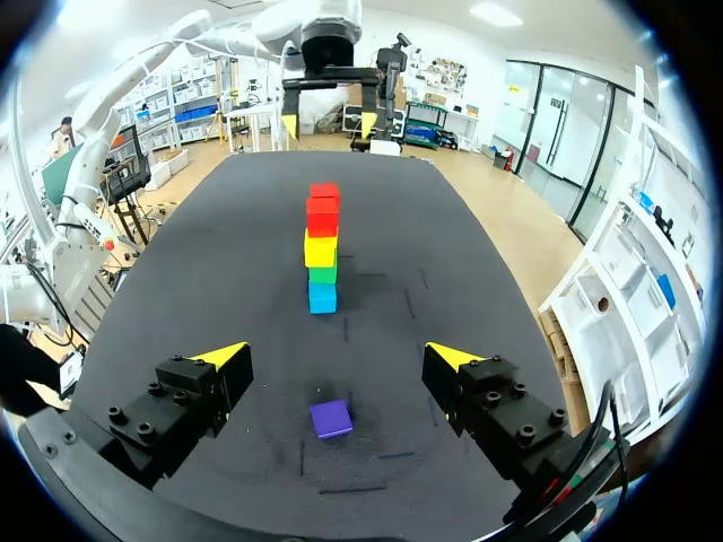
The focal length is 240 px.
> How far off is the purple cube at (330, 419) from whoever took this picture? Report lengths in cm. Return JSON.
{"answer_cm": 16.7}
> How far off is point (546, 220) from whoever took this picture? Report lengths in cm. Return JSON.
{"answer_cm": 225.5}
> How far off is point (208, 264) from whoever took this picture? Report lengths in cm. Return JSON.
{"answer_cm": 32.4}
